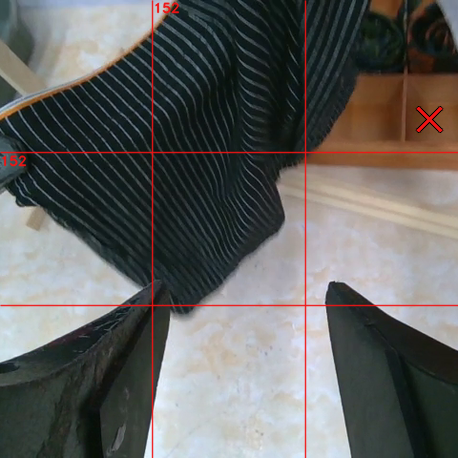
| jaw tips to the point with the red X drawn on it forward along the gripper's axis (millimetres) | 325 |
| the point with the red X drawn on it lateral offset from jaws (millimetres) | 199 right |
